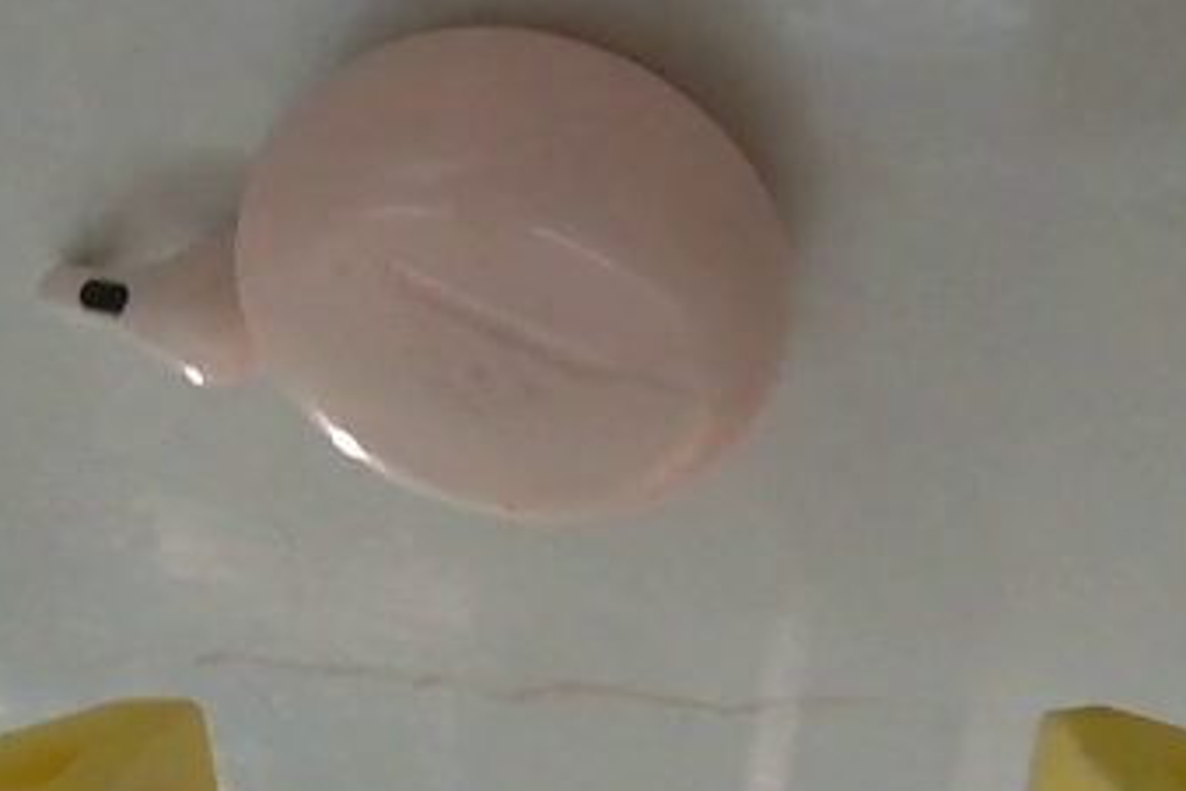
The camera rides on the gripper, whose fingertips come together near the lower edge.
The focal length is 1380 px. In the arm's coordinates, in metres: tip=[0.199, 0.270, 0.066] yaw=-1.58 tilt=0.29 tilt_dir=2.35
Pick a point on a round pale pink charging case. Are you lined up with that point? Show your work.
Round pale pink charging case: pixel (512, 267)
Spot straight below the gripper: (698, 434)
Gap right in the image ≈ -0.016 m
Gap up in the image ≈ 0.016 m
Image right, in the arm's axes = (cos(yaw), sin(yaw)) = (cos(-1.58), sin(-1.58)) = (-0.009, -1.000)
Image up, in the arm's axes = (-sin(yaw), cos(yaw)) = (1.000, -0.009)
Move = gap right · image right + gap up · image up = -0.016 · (-0.009, -1.000) + 0.016 · (1.000, -0.009) = (0.016, 0.016) m
New position = tip + move = (0.199, 0.270) + (0.016, 0.016) = (0.215, 0.286) m
Length of the move = √(0.016² + 0.016²) = 0.023 m
Lined up (within 0.02 m)? 0.023 ≥ 0.02, so no
